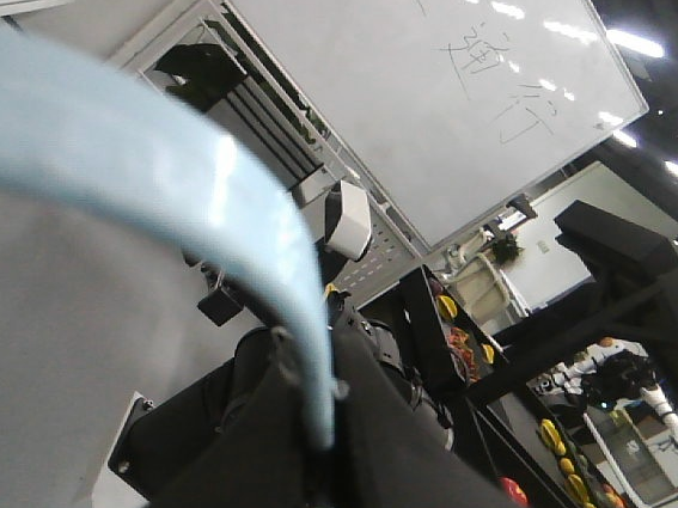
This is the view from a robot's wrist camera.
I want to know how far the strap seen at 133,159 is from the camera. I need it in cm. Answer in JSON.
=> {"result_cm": 6.9}
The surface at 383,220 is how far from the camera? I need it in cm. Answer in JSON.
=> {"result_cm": 220.6}
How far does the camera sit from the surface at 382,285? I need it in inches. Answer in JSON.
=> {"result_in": 92.2}
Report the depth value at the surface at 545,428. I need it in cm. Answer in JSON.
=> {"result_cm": 286.8}
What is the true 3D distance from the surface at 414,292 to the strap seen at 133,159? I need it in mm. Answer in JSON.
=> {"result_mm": 2185}
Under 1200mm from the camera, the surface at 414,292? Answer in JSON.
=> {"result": false}
